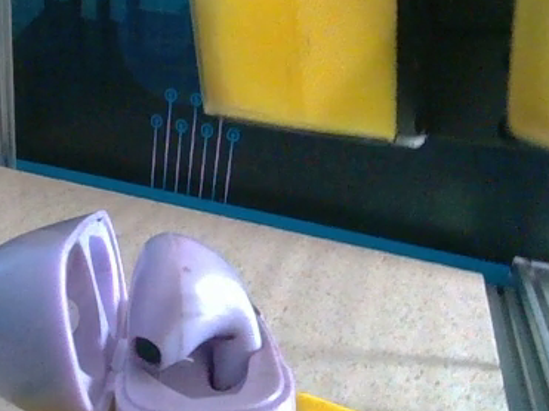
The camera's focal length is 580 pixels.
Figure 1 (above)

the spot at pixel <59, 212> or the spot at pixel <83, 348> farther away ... The spot at pixel <59, 212>
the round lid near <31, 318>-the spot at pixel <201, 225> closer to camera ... The round lid near <31, 318>
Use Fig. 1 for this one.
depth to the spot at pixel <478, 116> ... 134 mm
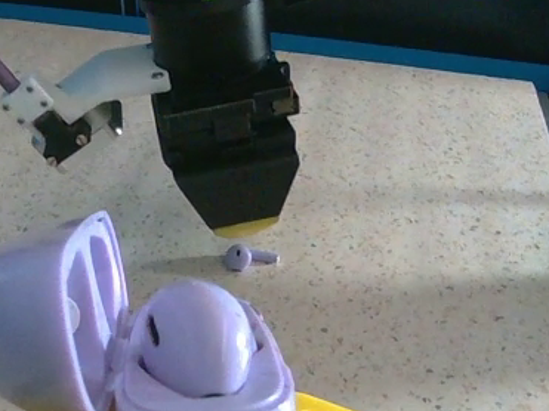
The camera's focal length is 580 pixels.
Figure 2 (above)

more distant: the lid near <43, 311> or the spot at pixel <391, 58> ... The spot at pixel <391, 58>
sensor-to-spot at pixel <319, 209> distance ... 406 mm
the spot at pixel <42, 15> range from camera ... 658 mm
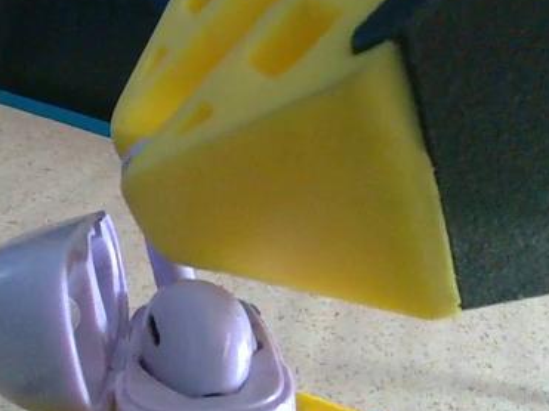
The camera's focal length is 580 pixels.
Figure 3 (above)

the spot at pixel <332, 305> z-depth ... 436 mm
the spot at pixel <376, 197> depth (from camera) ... 59 mm
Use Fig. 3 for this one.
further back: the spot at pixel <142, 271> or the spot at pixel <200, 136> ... The spot at pixel <142, 271>
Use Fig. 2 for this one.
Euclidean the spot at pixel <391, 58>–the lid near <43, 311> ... 601 mm
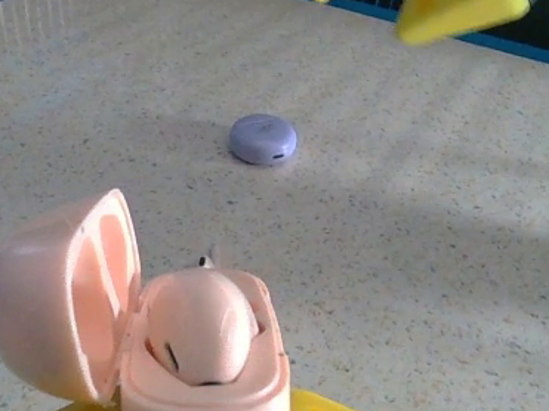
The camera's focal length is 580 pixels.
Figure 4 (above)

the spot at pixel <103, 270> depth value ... 80 mm
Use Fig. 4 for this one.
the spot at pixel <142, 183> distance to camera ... 394 mm
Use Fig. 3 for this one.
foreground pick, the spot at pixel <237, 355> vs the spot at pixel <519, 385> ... The spot at pixel <237, 355>
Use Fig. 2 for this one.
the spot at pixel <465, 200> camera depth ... 424 mm
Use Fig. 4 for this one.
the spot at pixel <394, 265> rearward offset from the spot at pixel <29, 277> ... 300 mm
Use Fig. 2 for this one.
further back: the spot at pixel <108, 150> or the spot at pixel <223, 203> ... The spot at pixel <108, 150>
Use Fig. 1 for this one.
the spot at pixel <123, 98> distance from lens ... 777 mm
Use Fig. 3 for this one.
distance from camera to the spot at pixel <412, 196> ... 58 mm
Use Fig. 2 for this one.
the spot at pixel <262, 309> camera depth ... 333 mm
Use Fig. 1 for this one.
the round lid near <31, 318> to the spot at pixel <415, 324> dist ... 534 mm
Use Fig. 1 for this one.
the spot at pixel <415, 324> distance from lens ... 557 mm
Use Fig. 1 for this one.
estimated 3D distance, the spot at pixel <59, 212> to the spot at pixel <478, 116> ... 621 mm
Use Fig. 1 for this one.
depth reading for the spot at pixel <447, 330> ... 557 mm
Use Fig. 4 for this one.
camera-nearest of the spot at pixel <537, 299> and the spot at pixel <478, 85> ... The spot at pixel <537, 299>
